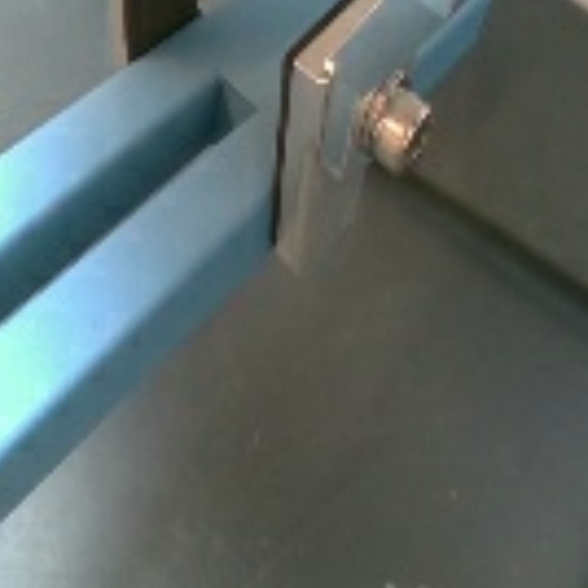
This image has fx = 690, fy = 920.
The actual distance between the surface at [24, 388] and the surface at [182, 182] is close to 4 cm.
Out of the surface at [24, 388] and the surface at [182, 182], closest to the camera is the surface at [24, 388].
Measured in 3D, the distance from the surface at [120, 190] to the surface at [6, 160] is 2 cm.
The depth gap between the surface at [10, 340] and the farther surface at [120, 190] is 3 cm.
